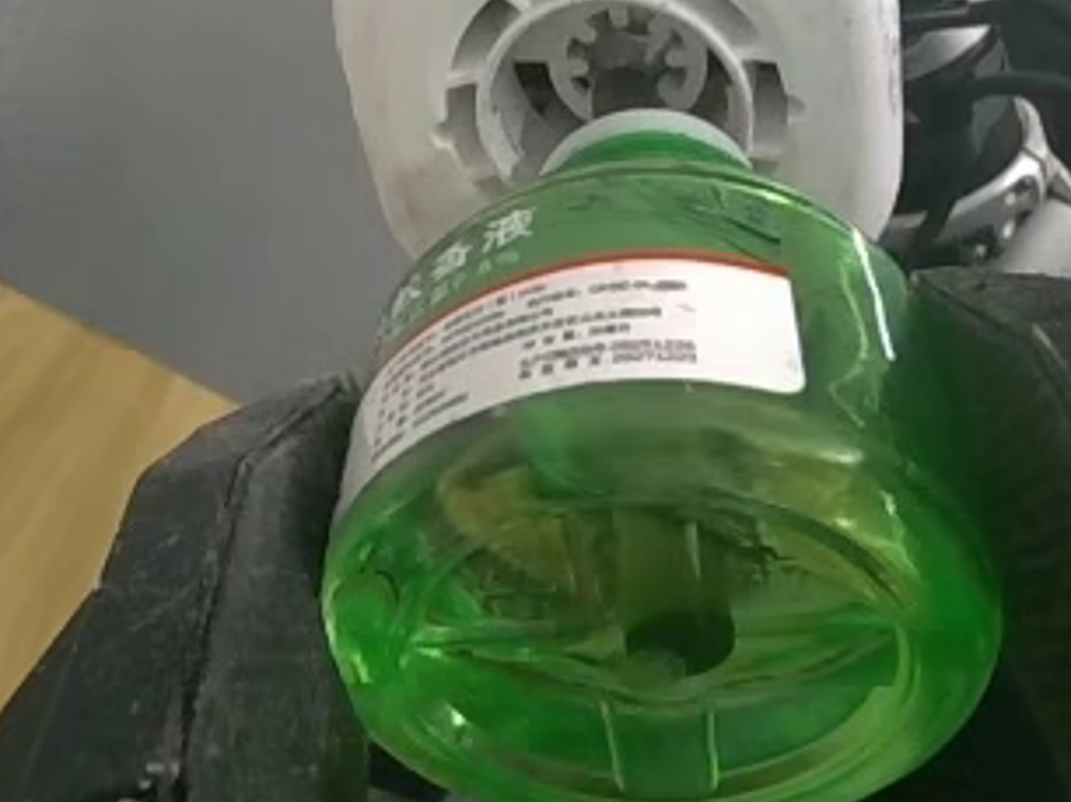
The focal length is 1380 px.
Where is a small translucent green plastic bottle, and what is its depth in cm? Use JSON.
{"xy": [663, 502], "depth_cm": 8.1}
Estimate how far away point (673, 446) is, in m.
0.079
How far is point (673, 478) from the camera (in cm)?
8.0
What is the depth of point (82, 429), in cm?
43.7
